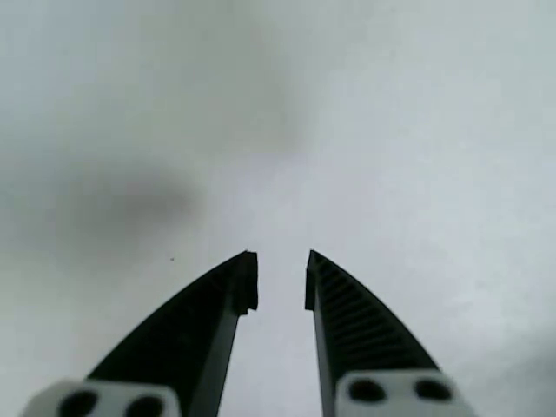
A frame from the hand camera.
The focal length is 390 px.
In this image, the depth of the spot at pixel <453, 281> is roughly 17.9 cm.
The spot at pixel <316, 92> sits 17.5 cm from the camera.
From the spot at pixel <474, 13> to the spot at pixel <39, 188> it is 20.8 cm.
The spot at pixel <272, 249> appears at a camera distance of 17.4 cm.
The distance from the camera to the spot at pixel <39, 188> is 16.7 cm.
